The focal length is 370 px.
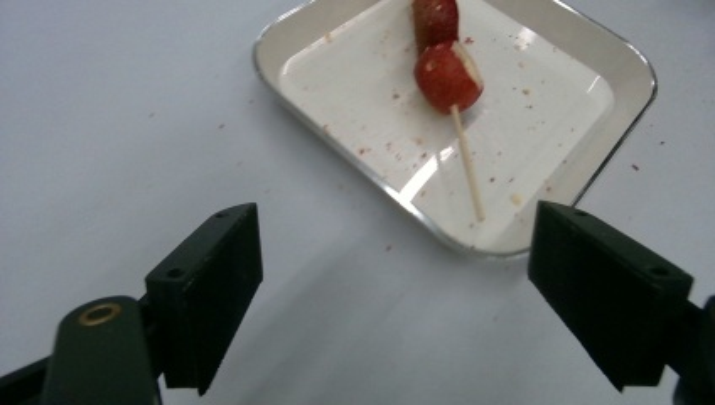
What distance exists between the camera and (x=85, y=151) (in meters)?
0.153

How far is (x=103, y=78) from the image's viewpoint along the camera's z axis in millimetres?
171

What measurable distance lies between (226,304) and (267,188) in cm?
8.1

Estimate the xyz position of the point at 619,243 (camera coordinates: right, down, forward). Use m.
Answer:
(0.053, 0.008, 0.073)

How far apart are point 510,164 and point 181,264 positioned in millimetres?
142

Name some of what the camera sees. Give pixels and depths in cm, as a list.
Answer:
- tray [447, 189]: 15.5 cm
- wooden skewer [466, 167]: 16.0 cm

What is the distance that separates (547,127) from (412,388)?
0.133 m

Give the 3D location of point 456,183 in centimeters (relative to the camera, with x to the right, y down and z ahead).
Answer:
(4.3, -0.8, 15.6)

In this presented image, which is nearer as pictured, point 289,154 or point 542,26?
point 289,154

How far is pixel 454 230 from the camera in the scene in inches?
5.76

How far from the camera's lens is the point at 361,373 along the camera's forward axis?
12.4 centimetres

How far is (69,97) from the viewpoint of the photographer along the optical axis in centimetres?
16.5

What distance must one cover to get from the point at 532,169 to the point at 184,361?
15.3 centimetres

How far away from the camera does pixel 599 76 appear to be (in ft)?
0.629

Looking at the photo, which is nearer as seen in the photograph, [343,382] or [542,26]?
[343,382]

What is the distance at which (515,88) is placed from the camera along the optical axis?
7.21 inches

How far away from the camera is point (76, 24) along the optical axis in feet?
0.604
